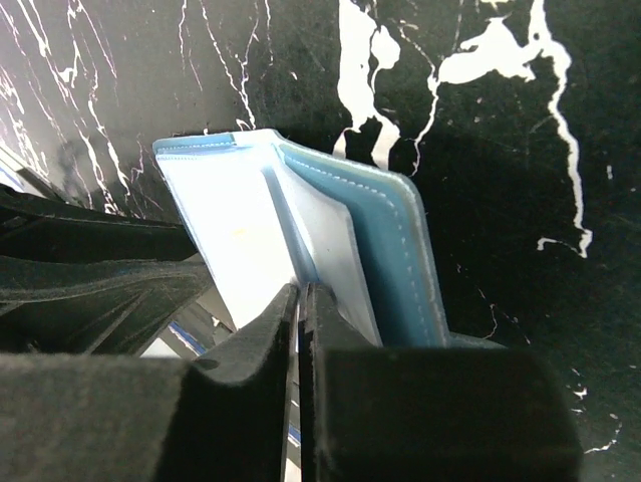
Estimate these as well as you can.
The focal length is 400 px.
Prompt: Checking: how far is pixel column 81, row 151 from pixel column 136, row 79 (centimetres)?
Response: Around 12.1 centimetres

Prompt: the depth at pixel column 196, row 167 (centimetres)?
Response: Around 14.6 centimetres

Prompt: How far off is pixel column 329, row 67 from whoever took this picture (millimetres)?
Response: Around 104 millimetres

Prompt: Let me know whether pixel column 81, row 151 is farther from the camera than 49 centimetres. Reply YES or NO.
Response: NO

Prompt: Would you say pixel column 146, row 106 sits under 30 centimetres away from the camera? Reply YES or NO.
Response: YES

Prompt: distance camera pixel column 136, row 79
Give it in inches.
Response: Around 6.6 inches

